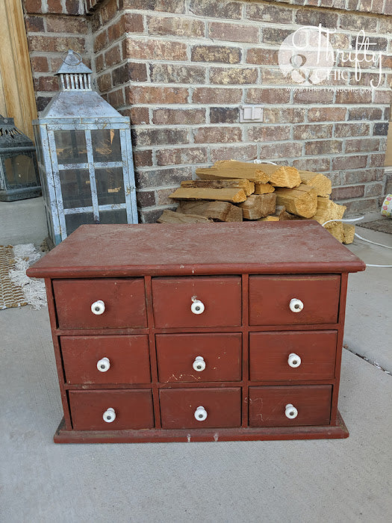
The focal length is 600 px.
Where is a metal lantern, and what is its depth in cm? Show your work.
Pixel: (84, 156)
Opposite edges: (70, 50), (91, 222)
Apparent size = √((91 - 70)² + (222 - 50)²) = 173 px
Physical size ≈ 61.2 cm
Distance = focal length × physical size / apparent size = 600 × 61.2 / 173 = 212.3 cm
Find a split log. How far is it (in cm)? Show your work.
Pixel: (210, 194)
Opposite edges: (170, 194), (246, 196)
Apparent size = √((246 - 170)² + (196 - 194)²) = 76 px
Physical size ≈ 27.5 cm
Distance = focal length × physical size / apparent size = 600 × 27.5 / 76 = 217.1 cm
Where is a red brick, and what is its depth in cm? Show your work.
Pixel: (154, 49)
Opposite edges: (123, 48), (186, 51)
Apparent size = √((186 - 123)² + (51 - 48)²) = 63 px
Physical size ≈ 22.7 cm
Distance = focal length × physical size / apparent size = 600 × 22.7 / 63 = 216.2 cm
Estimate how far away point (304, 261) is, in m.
1.35
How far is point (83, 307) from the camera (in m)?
1.38
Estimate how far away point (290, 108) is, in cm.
251.0
